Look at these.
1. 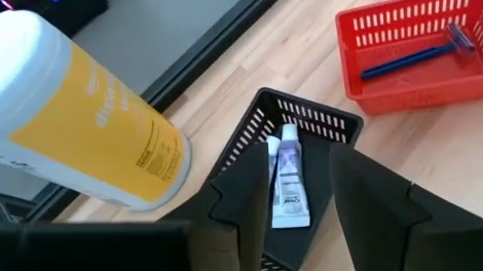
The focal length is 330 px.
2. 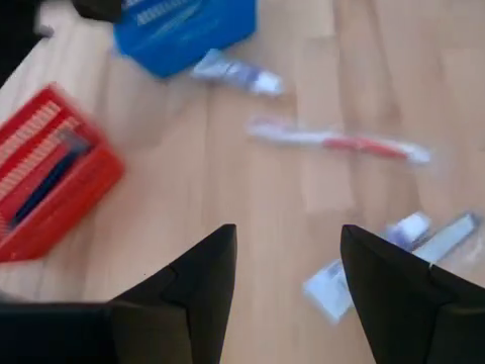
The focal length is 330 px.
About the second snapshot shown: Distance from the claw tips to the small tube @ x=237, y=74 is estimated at 9.8 in.
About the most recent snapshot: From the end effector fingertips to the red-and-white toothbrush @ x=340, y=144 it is 7.7 in.
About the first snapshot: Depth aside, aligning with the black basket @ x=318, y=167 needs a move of 1.4 in to the right and 4.8 in down.
